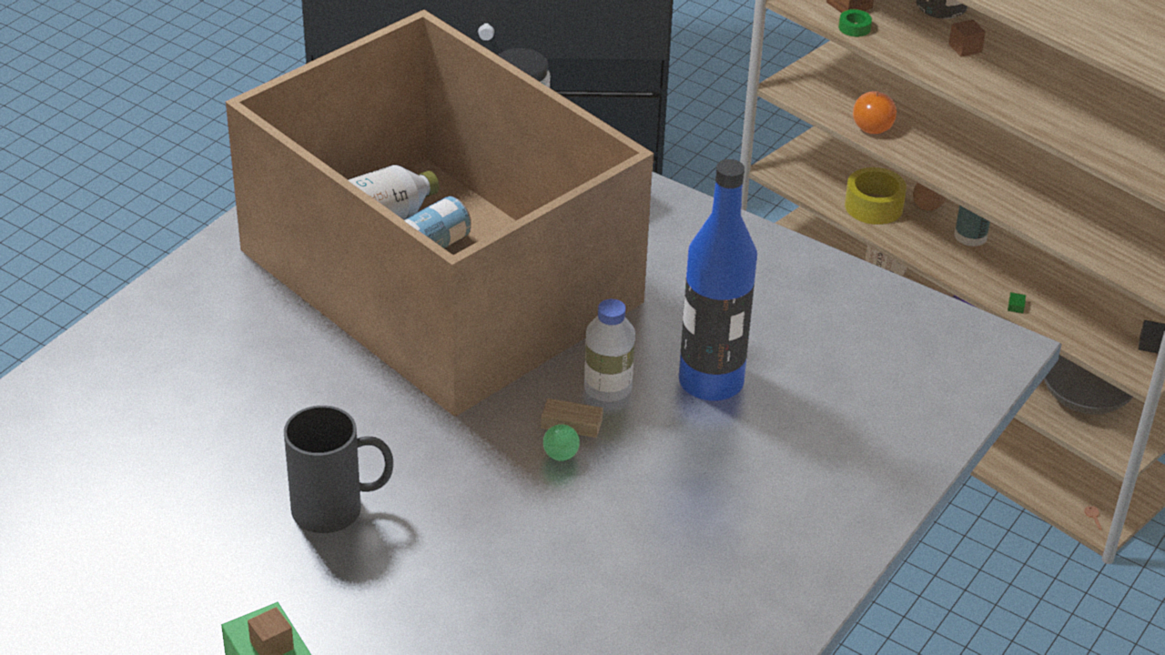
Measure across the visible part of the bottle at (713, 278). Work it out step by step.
Physical size ≈ 7.3 cm
Edges: (686, 276), (753, 283)
Size in the image = √((753 − 686)² + (283 − 276)²) = 67 px
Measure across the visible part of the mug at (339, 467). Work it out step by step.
Physical size ≈ 12.8 cm
Edges: (334, 407), (345, 527)
Size in the image = √((345 − 334)² + (527 − 407)²) = 121 px
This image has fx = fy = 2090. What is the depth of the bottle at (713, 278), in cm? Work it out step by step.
Depth = focal length × physical size ÷ size in the image = 2090 × 7.3 ÷ 67 = 227.7 cm
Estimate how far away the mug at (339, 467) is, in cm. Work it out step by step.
Depth = focal length × physical size ÷ size in the image = 2090 × 12.8 ÷ 121 = 221.1 cm
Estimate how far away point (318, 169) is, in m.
2.33
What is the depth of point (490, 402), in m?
2.37
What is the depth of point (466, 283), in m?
2.24
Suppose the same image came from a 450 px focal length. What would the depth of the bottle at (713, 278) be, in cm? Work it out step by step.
Depth = focal length × physical size ÷ size in the image = 450 × 7.3 ÷ 67 = 49.0 cm
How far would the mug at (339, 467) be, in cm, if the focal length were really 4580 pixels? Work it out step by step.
Depth = focal length × physical size ÷ size in the image = 4580 × 12.8 ÷ 121 = 484.5 cm
